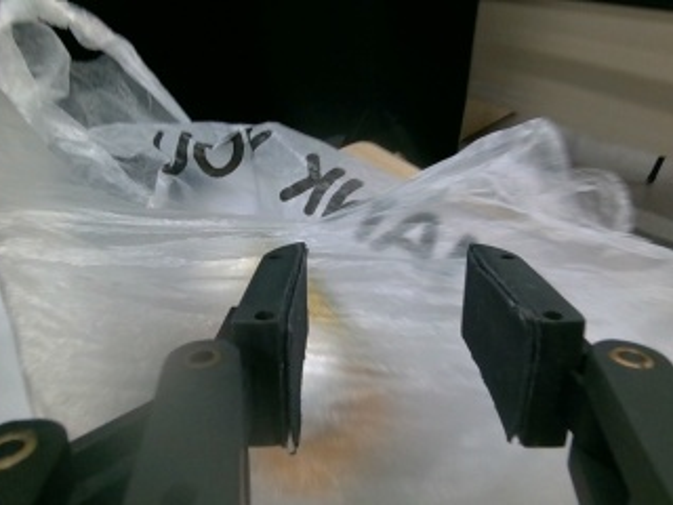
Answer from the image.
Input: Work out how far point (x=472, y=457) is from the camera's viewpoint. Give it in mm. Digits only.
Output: 283
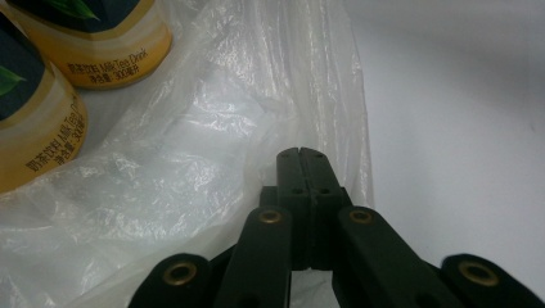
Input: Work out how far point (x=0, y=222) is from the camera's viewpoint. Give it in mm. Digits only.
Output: 75
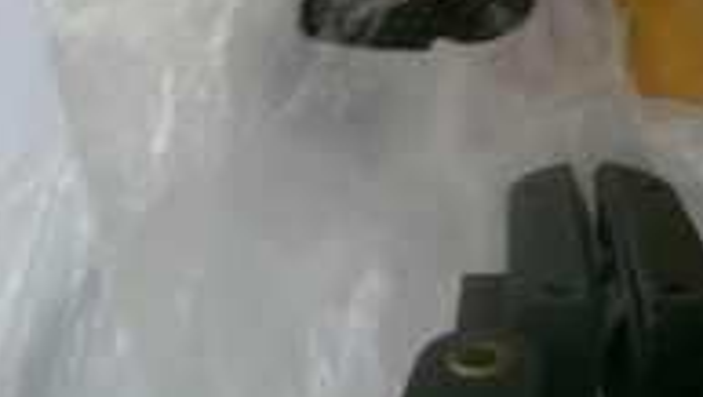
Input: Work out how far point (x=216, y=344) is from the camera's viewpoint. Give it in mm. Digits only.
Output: 121
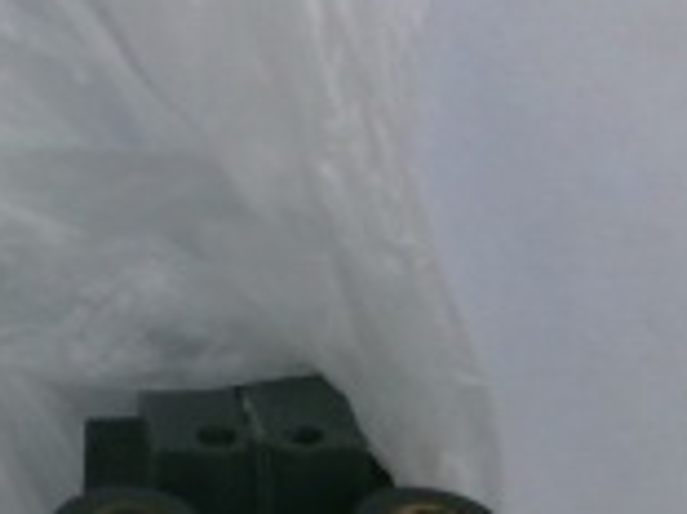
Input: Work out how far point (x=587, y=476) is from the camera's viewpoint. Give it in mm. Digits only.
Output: 128
